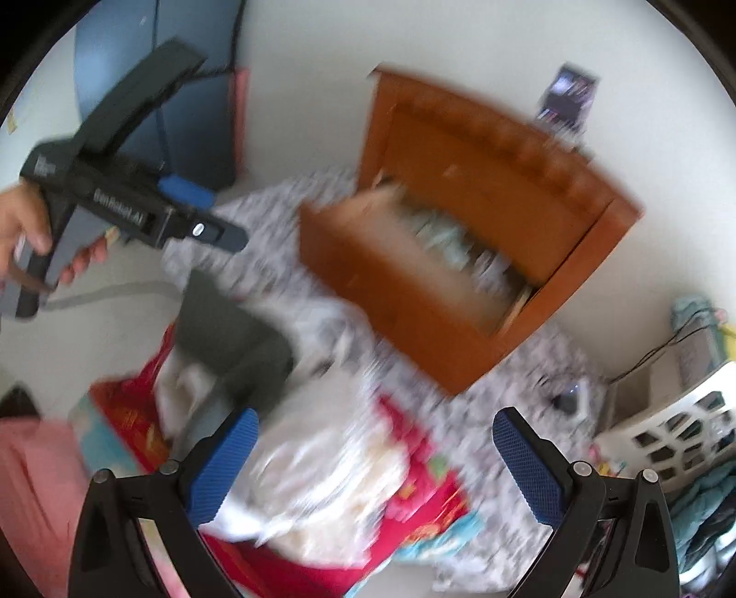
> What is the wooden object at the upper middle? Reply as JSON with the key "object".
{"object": "wooden drawer unit"}
> The point at x=549, y=431 and the spot @ x=442, y=239: distance? Roughly is fine.
52cm
> The point at x=137, y=357 or the spot @ x=442, y=239, farther from camera?
The point at x=137, y=357
> From the camera, how far is the white garments @ x=322, y=479? Roughly is fine.
17cm
> Taking depth into account, what's the distance between the point at x=281, y=264 and the white garments @ x=322, y=479? Roughly is fine.
61cm
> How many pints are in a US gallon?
Eight pints
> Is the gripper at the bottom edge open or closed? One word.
Open
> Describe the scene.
A brown wooden piece with an open compartment stands against a pale wall on a grey and white patterned surface. In front of it is a pile of white and dark grey cloth on a colorful red fabric. At the left, a hand holds another black gripper device, and a light-colored basket sits at the right.
